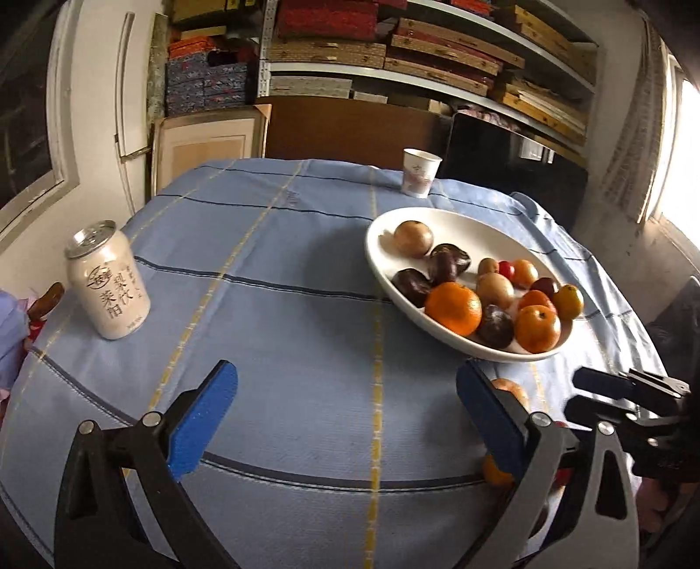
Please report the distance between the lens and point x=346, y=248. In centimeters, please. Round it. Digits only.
31

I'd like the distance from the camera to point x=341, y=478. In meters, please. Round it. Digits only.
0.13

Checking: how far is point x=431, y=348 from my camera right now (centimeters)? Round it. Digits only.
22

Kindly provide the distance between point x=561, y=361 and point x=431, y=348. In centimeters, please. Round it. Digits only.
16

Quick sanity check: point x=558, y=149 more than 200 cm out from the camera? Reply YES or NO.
NO

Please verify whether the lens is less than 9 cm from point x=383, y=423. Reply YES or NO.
NO

